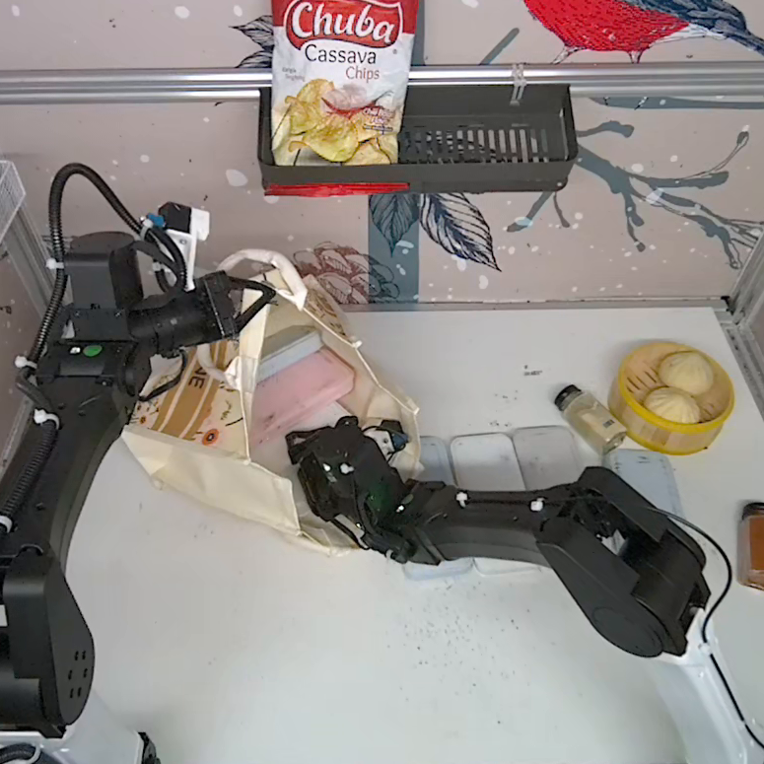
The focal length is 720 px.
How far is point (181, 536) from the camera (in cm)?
96.9
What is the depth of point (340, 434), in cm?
77.8
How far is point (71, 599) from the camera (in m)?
0.475
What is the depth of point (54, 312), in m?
0.646
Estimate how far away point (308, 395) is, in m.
1.007
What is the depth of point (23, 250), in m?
1.146
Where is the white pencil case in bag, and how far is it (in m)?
(317, 687), 0.812 m
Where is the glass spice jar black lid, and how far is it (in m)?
(588, 417), 1.041 m
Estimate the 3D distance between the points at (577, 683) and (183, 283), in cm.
63.6
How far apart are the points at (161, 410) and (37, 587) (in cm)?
49.6
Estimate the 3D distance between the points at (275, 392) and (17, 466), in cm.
50.1
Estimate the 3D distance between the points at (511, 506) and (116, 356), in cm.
36.7
